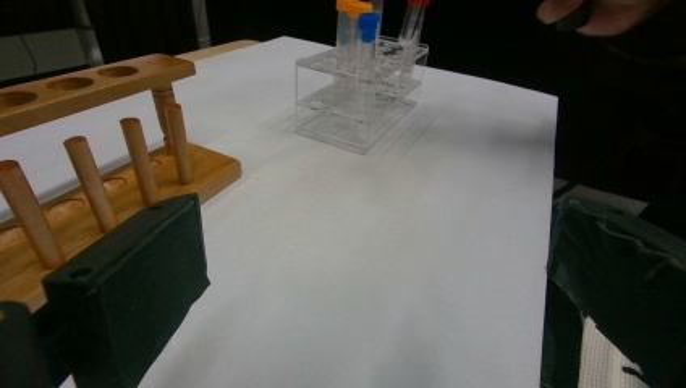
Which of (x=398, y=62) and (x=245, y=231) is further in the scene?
(x=398, y=62)

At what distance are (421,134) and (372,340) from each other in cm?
25.2

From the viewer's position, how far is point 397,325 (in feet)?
0.606

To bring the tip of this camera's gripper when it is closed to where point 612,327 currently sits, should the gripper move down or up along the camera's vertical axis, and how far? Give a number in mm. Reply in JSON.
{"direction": "down", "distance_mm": 19}

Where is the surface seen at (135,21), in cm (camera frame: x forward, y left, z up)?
(206.3, 123.0, 102.5)

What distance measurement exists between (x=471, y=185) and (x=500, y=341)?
0.493 ft

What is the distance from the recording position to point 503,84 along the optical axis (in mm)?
546

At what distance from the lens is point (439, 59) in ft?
3.235

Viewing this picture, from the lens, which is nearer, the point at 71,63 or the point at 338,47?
the point at 338,47

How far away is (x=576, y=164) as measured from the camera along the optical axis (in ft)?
3.564

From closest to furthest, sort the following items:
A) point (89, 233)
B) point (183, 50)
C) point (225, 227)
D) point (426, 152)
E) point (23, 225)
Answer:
1. point (23, 225)
2. point (89, 233)
3. point (225, 227)
4. point (426, 152)
5. point (183, 50)

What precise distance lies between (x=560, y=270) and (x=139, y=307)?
91 millimetres

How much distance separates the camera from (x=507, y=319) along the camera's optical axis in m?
0.193

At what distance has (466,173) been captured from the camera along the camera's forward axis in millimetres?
318

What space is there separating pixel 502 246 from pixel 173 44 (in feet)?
8.668

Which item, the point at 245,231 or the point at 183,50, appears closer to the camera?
the point at 245,231

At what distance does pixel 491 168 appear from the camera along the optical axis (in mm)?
329

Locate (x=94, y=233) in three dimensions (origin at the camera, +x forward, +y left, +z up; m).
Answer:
(0.201, 0.143, -0.022)

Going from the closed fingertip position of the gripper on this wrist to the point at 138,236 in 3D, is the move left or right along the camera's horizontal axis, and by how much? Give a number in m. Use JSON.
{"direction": "left", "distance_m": 0.048}

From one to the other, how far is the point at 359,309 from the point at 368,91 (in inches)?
7.54

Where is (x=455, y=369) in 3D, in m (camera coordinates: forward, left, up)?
(0.168, -0.054, -0.084)

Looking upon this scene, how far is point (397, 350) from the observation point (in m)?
0.173

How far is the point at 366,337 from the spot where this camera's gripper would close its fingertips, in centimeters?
9.2

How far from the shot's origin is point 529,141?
384mm

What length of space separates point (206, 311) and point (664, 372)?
7.04 inches

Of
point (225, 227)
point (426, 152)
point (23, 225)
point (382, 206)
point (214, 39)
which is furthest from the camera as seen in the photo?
point (214, 39)

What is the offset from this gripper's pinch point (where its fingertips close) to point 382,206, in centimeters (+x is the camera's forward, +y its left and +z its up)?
(15.4, -2.1, -0.1)
